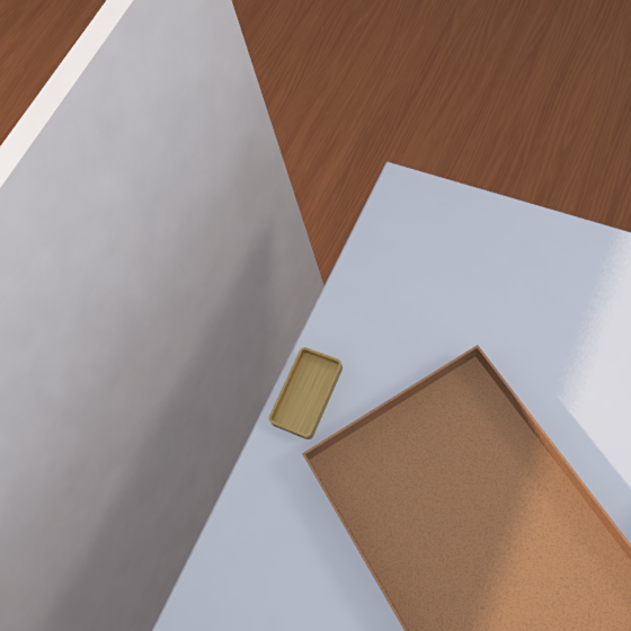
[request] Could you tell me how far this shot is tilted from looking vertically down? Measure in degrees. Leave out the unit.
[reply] 25
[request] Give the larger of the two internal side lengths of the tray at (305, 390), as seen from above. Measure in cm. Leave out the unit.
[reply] 7.0
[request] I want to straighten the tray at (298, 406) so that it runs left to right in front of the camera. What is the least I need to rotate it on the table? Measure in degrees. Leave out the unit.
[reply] 66
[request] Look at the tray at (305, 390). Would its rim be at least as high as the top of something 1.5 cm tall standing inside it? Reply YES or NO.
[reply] NO
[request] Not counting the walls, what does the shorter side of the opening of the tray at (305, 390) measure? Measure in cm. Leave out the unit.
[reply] 3.6
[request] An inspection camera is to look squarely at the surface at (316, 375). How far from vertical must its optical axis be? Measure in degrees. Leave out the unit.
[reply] 0
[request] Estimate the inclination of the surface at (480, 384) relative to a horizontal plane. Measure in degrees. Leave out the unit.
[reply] 0
